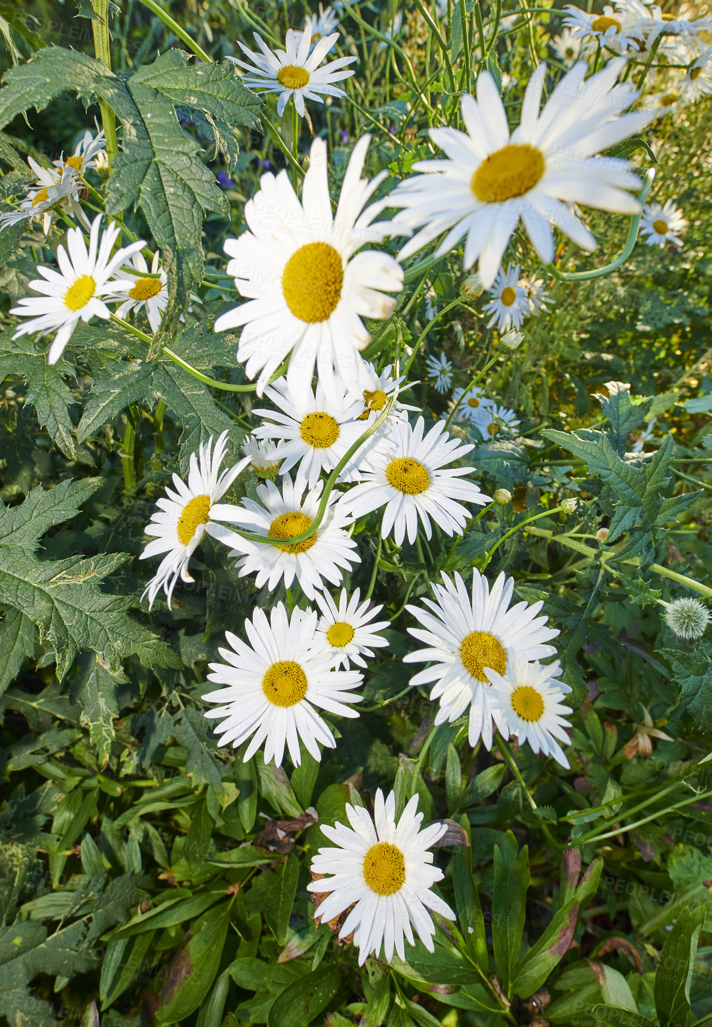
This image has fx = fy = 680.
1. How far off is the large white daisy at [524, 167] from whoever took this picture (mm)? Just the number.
145
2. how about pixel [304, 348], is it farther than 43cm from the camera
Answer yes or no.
no
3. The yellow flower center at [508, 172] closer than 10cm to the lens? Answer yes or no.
no
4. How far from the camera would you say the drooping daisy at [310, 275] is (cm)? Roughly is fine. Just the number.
17
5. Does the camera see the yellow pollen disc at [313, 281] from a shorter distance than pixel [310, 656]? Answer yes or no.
yes
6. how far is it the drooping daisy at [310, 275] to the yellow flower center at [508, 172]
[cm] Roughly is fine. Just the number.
5
